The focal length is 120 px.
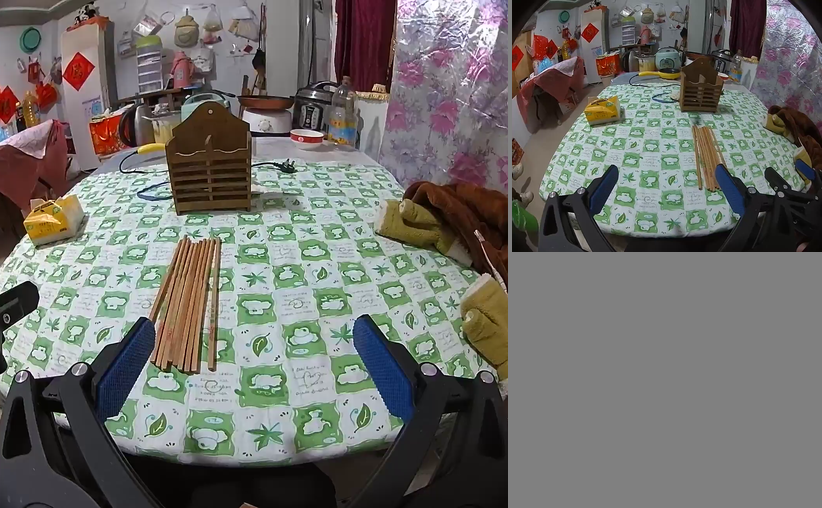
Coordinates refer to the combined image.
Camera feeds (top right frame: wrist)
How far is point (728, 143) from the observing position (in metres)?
0.322

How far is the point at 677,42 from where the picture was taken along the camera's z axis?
1.898 metres

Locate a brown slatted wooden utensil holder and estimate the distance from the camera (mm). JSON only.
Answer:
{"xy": [701, 91], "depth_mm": 383}

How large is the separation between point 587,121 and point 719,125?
48.5 cm

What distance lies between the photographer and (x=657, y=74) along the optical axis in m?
0.714

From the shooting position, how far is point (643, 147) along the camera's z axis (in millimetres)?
307

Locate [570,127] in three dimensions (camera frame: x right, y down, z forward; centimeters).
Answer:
(-121.6, -5.8, 112.7)

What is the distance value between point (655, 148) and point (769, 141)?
41.8cm

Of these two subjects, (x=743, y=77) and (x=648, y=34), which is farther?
(x=648, y=34)

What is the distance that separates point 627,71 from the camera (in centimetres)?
97.4

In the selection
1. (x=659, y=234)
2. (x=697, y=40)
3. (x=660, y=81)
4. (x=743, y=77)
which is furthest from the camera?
(x=697, y=40)

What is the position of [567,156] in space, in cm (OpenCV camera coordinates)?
(-29.6, 7.3, 25.5)

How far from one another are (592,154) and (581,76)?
1895 mm

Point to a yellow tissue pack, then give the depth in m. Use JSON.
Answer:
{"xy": [603, 110], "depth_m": 0.340}

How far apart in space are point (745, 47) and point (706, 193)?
3.857 ft

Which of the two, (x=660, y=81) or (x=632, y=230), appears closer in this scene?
(x=632, y=230)

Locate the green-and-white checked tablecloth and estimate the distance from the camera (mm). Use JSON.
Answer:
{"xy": [648, 147], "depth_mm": 307}

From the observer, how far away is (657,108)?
17.35 inches

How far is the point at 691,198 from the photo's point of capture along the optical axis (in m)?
0.211

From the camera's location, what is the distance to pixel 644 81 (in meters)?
0.673
